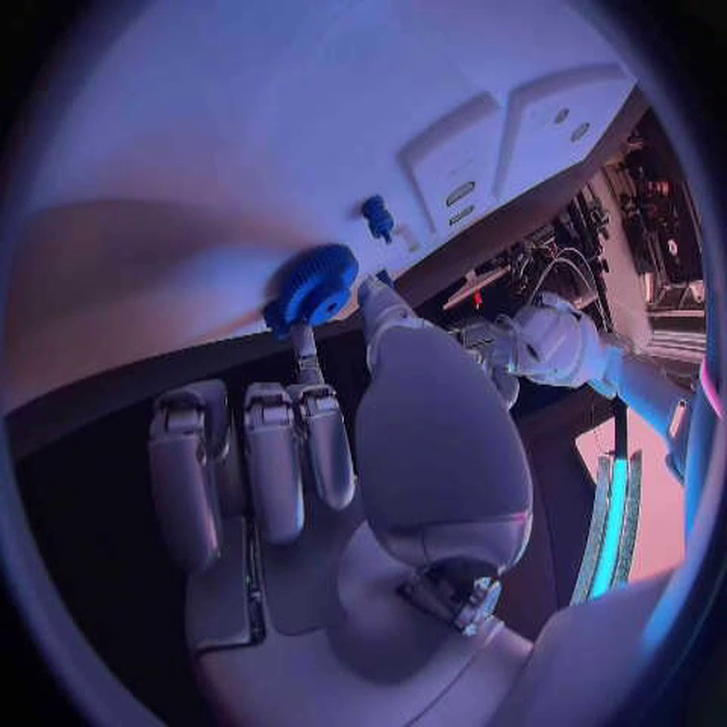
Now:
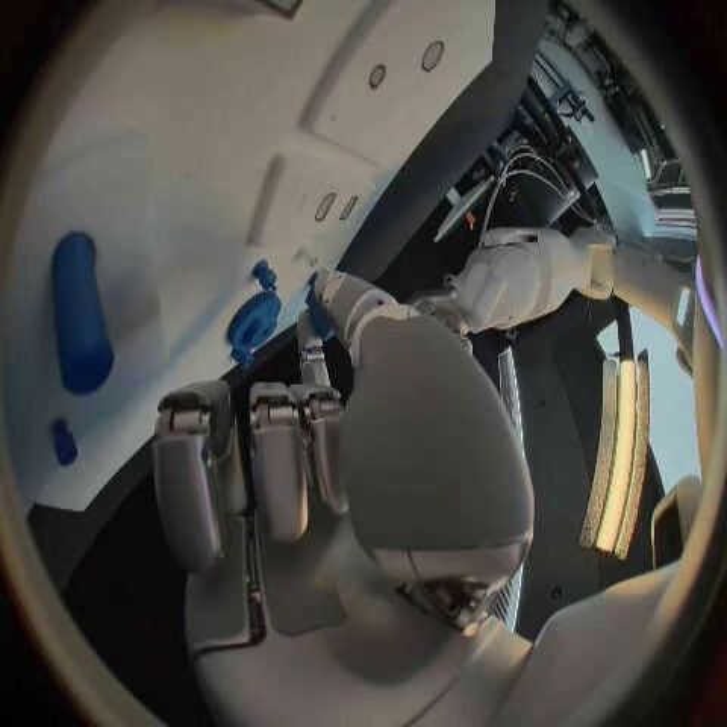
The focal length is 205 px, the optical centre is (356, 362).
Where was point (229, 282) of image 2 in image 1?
[345, 188]
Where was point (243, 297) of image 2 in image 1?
[332, 232]
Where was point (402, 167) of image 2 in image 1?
[494, 210]
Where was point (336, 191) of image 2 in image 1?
[475, 184]
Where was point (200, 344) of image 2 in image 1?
[248, 258]
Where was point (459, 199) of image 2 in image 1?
[474, 278]
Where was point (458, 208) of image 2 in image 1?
[470, 286]
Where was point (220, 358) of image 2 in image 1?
[250, 309]
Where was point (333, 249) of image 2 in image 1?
[410, 256]
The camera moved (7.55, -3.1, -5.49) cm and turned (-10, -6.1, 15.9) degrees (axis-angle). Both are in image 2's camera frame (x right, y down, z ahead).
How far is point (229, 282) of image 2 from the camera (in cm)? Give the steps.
In image 1: (345, 188)
Lens distortion: too large to triangulate
Estimated depth ≈ 12.9 cm
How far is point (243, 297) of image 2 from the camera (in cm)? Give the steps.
In image 1: (332, 232)
Lens distortion: too large to triangulate
Estimated depth ≈ 15.8 cm
